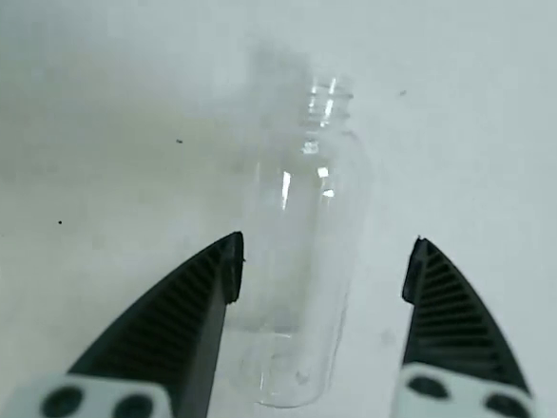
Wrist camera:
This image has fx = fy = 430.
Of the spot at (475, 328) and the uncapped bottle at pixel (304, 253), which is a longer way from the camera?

uncapped bottle at pixel (304, 253)

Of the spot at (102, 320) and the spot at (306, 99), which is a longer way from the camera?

spot at (102, 320)

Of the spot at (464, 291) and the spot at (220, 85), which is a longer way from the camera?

spot at (220, 85)

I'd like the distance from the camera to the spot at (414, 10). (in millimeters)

137

